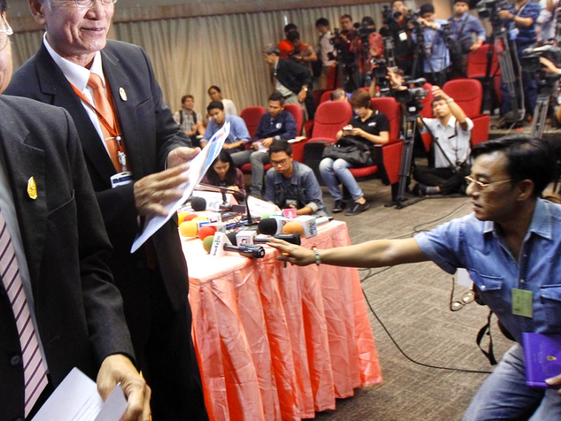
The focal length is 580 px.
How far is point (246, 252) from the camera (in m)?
2.312
